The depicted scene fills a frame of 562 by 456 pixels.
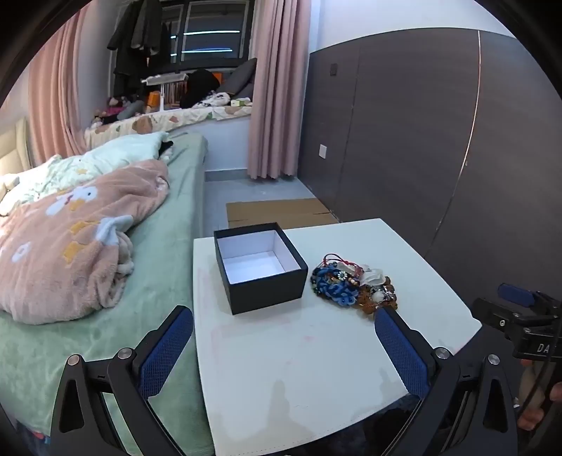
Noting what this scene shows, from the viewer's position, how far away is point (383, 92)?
75.3 cm

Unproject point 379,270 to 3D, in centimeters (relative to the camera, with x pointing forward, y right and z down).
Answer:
(32.3, 15.8, 4.3)

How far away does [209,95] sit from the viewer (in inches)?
61.46

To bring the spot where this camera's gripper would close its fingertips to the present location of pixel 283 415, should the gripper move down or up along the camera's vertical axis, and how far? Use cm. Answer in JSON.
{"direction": "down", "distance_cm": 13.8}

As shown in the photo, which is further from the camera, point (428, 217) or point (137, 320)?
point (428, 217)

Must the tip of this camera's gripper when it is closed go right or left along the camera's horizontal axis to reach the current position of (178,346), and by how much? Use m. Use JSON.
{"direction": "left", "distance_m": 0.048}

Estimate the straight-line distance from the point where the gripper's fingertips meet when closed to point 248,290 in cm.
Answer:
12.7

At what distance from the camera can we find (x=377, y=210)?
0.99 meters

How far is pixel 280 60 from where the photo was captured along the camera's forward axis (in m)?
1.15

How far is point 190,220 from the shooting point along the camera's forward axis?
476 millimetres

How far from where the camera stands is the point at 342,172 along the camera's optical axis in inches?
48.37

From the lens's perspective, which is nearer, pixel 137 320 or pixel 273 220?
pixel 137 320

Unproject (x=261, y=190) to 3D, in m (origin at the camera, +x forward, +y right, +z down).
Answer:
(1.649, -0.166, -0.422)

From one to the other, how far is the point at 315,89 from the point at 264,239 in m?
1.53

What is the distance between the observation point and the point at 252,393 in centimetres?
18.6

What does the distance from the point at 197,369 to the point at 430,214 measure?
0.85m

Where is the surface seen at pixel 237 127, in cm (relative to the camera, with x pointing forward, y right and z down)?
(154.2, -35.9, -94.6)

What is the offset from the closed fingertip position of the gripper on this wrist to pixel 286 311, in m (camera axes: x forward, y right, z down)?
(0.151, 0.005, 0.056)

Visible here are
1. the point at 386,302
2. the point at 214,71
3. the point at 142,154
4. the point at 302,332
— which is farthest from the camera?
the point at 214,71

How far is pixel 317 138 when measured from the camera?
1458 millimetres

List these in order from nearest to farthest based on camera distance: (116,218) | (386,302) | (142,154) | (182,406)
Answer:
(182,406)
(386,302)
(116,218)
(142,154)

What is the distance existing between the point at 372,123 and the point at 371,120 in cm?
1.8

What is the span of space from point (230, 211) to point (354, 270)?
3.813 ft

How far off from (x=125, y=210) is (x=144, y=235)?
0.08m

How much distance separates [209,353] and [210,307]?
2.73 inches

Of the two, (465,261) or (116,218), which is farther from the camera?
(465,261)

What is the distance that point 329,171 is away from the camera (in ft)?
4.51
